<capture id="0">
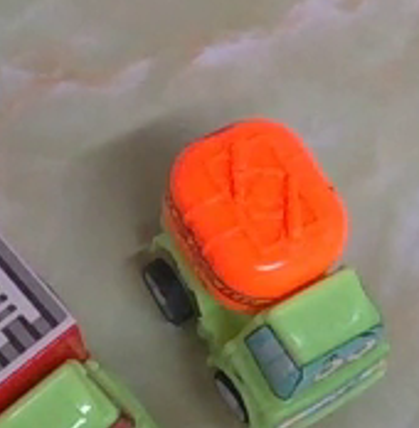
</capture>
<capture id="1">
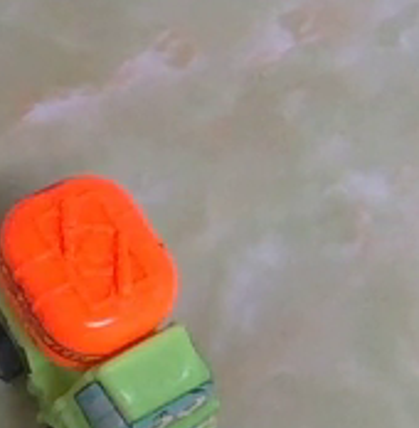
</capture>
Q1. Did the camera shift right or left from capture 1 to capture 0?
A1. Left.

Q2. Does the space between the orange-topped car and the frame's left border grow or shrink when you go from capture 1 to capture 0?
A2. Grow.

